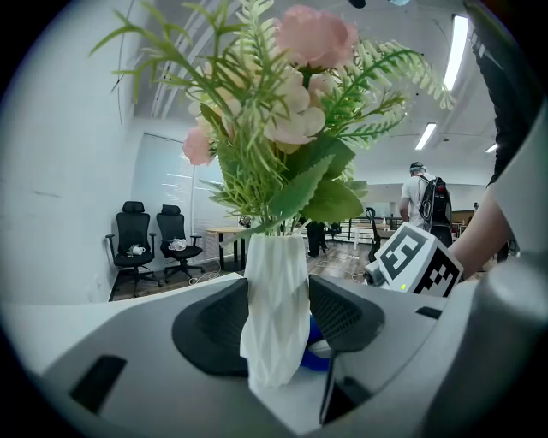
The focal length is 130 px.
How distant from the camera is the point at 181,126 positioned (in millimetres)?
1863

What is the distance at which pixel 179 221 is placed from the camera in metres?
1.948

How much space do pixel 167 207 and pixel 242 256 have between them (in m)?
1.573

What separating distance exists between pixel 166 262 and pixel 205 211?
1.220 meters

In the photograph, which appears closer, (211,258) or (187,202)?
(187,202)

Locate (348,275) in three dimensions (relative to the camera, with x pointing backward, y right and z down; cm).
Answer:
(-201.0, 128.6, 105.8)

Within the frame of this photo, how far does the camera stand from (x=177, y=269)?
1710 mm

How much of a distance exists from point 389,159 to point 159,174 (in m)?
6.065

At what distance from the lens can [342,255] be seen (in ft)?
10.484

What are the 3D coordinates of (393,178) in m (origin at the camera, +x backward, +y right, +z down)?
(-3.257, 3.827, -1.249)

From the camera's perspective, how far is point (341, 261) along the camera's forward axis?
276.5 cm

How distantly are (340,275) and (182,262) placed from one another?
2690 mm

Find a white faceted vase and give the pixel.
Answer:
[276,265]

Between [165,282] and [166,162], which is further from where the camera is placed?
[166,162]

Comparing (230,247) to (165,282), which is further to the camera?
(230,247)

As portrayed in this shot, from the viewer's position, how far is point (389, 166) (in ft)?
10.823

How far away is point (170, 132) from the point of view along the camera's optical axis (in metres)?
1.737

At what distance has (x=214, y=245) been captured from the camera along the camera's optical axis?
2.663m
